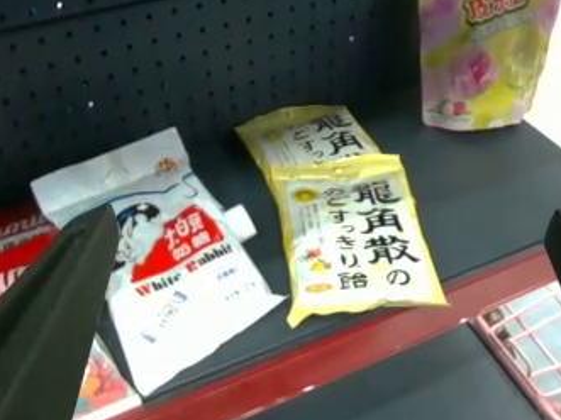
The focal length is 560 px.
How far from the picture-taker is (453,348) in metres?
0.86

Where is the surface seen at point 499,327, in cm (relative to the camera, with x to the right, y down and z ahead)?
(36.1, 19.6, 89.7)

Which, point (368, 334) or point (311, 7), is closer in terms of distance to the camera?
point (368, 334)

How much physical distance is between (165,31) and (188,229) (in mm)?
200

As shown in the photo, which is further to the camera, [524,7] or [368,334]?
[524,7]

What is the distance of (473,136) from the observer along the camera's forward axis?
63.7 cm

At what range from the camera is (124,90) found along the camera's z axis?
56.2cm

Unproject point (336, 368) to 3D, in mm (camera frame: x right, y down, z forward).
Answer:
(47, 134, 458)

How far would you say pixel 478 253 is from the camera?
0.51 meters

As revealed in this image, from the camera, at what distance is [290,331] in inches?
17.55

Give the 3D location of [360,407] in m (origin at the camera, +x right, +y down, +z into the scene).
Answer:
(0.117, 0.292, 0.796)

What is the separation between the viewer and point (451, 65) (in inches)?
23.92

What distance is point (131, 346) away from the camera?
42.3 cm

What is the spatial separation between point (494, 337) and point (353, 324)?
0.50m

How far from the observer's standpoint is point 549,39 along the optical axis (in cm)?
62.2

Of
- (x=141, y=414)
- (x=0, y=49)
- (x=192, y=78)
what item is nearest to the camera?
(x=141, y=414)

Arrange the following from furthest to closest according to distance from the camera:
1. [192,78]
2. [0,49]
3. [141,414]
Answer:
[192,78]
[0,49]
[141,414]

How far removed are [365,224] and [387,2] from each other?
0.27 metres

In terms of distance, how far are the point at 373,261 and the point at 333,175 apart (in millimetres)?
121

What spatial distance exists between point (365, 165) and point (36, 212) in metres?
0.33

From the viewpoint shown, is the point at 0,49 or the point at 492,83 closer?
the point at 0,49

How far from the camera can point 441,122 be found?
2.094 ft

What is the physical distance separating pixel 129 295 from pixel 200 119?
9.76 inches
